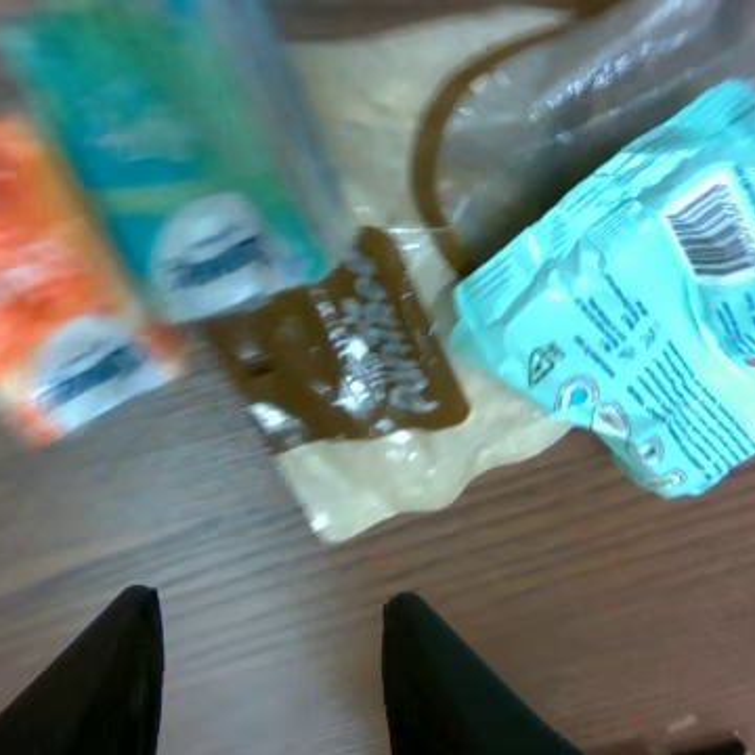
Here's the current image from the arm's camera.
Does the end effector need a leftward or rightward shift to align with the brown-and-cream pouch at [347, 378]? right
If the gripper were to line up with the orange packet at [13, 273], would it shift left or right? left
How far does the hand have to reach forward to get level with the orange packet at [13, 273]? 7.8 centimetres
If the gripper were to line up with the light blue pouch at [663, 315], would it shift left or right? right
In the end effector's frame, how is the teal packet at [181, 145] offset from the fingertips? left: 2.0 centimetres; up: 5.6 centimetres; forward: 7.2 centimetres
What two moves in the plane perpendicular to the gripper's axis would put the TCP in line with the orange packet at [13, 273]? left: 6.1 centimetres; up: 2.8 centimetres
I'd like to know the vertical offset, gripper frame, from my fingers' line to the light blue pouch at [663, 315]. up: 1.7 centimetres
